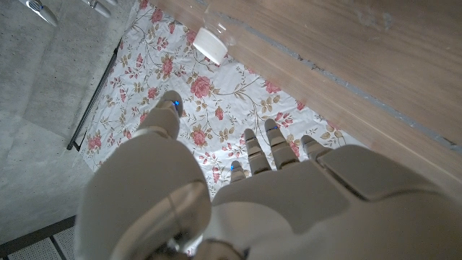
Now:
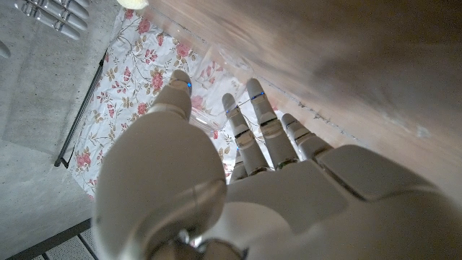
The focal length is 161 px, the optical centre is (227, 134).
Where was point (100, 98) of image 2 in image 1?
[113, 83]
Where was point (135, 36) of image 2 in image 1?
[148, 25]
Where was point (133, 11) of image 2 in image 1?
[148, 2]
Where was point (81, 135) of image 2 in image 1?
[94, 119]
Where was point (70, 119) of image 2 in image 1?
[84, 104]
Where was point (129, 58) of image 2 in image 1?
[142, 46]
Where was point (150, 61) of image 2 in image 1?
[161, 48]
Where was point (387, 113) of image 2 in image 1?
[361, 12]
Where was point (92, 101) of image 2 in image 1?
[106, 86]
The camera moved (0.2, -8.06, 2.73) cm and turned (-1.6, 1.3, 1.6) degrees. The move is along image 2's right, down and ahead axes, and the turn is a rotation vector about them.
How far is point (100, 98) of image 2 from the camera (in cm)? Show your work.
Same point in image 1: (113, 83)
Lens distortion: small, but non-square pixels can throw off triangulation
Depth by eye ~ 73.6 cm
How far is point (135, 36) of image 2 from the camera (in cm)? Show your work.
Same point in image 1: (148, 25)
Lens distortion: small, but non-square pixels can throw off triangulation
Depth by eye ~ 66.0 cm
